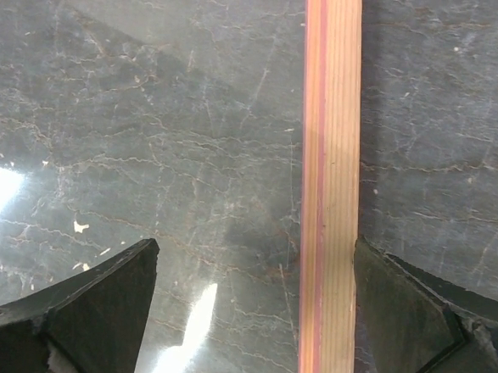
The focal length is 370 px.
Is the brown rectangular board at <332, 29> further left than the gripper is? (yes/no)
No.
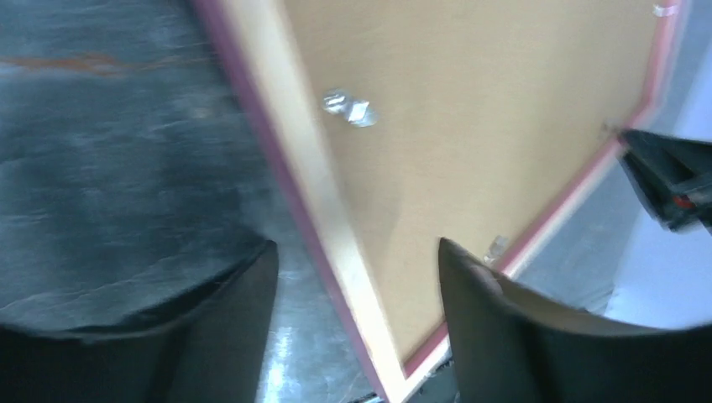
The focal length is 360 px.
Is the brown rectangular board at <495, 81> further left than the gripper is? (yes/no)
No.
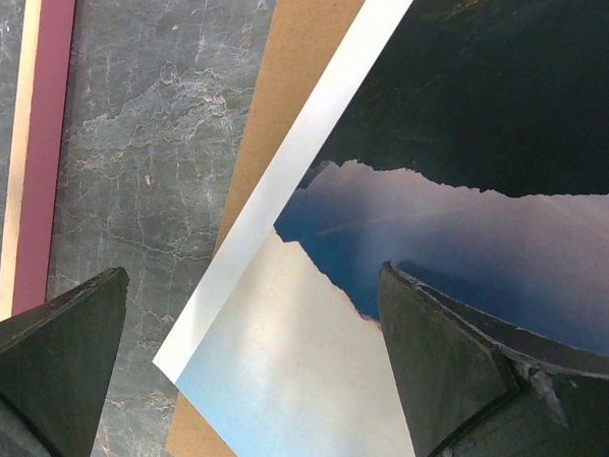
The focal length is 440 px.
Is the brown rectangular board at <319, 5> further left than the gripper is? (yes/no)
No.
